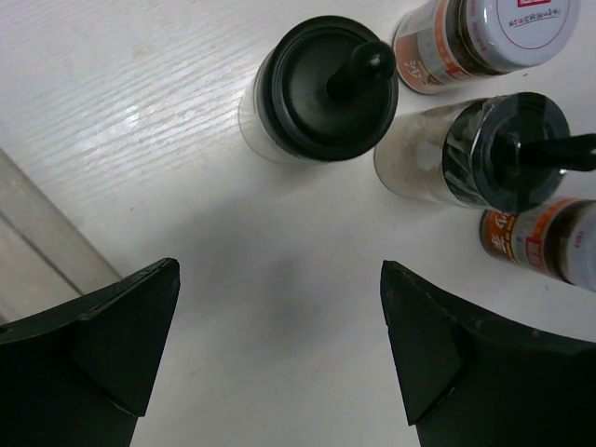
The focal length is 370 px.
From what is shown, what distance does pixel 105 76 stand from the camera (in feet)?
0.765

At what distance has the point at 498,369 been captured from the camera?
0.208 feet

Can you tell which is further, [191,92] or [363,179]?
[363,179]

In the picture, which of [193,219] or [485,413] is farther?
[193,219]

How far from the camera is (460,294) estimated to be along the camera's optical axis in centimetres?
32.4

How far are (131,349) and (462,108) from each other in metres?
0.196

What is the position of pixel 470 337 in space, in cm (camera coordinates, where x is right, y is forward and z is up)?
(3.6, 7.4, -2.2)

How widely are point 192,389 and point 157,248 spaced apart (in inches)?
4.59

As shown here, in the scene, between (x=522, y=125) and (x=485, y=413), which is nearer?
(x=485, y=413)

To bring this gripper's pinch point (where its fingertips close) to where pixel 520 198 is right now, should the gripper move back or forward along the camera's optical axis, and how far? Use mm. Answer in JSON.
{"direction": "forward", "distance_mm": 39}

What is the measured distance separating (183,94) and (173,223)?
0.089 meters

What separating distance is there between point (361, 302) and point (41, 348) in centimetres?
26.0

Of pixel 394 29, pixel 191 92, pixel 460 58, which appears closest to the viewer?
pixel 460 58

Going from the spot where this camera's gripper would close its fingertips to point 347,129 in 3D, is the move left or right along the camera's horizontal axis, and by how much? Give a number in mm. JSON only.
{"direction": "right", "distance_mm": 30}

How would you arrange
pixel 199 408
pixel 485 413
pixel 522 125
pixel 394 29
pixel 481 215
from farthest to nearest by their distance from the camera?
pixel 481 215, pixel 199 408, pixel 394 29, pixel 522 125, pixel 485 413

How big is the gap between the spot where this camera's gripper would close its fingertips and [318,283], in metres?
0.148

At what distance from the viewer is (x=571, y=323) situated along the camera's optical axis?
359 millimetres

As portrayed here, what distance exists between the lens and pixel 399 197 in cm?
29.4

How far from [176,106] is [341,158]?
138 millimetres

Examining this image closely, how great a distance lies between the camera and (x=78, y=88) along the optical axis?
231 mm

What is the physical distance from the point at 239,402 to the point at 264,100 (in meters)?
0.243

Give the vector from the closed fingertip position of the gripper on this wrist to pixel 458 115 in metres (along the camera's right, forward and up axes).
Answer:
(0.096, 0.046, 0.077)

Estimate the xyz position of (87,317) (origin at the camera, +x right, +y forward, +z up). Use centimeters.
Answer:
(-4.8, 8.6, -2.1)

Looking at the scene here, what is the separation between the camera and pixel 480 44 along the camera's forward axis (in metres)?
0.192

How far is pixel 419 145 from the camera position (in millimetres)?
223

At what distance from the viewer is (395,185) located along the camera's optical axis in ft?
0.898

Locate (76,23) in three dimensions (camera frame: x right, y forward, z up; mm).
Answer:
(-133, 225, 126)
